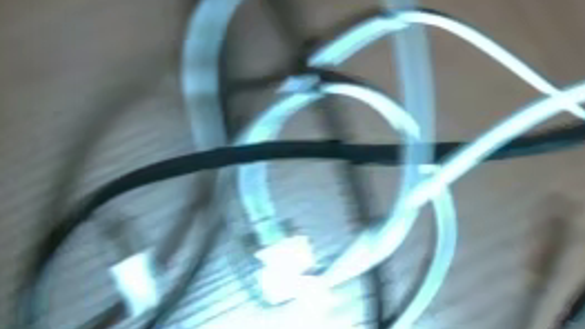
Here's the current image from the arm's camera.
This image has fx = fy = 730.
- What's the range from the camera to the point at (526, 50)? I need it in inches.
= 9
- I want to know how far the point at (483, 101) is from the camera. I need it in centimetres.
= 23
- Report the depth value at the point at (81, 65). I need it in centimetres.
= 20
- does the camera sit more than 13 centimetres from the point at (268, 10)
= Yes.
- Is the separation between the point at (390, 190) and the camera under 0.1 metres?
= No.
